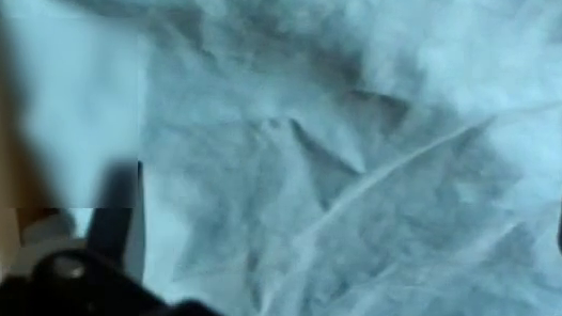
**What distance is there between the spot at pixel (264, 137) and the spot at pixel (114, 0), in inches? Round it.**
Looks like 4 inches.

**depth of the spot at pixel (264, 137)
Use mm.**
Looks like 366 millimeters.

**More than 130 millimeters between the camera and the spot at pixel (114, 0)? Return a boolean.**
True

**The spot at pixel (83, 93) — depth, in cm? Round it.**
It's about 32 centimeters away.

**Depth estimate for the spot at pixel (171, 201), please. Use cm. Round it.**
The spot at pixel (171, 201) sits about 37 centimeters away.

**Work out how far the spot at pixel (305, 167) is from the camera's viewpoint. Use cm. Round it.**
Somewhere near 38 centimeters.

